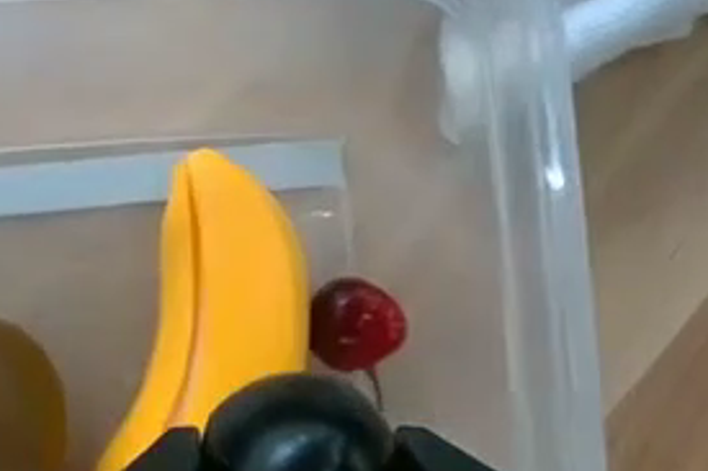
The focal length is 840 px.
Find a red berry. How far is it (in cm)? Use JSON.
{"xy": [359, 317], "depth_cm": 20.2}
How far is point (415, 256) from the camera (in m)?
0.23
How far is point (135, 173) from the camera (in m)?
0.21
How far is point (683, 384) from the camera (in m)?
0.23
